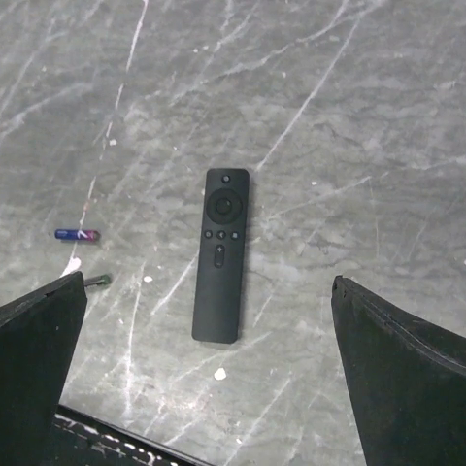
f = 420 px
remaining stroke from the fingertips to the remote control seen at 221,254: 13.5 centimeters.
